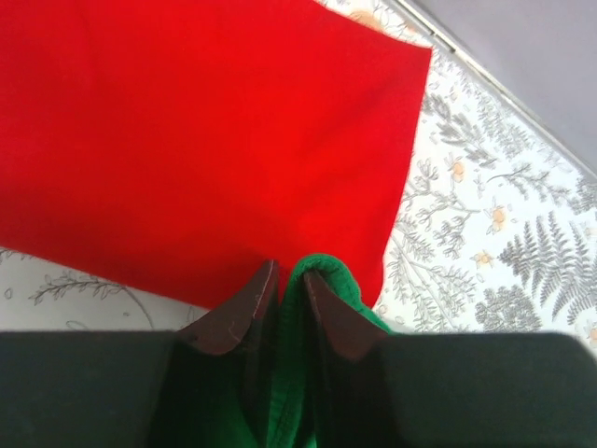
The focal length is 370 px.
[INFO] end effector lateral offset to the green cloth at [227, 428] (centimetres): left by 0.9
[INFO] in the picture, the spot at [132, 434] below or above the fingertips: below
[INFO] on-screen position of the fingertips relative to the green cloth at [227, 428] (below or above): above
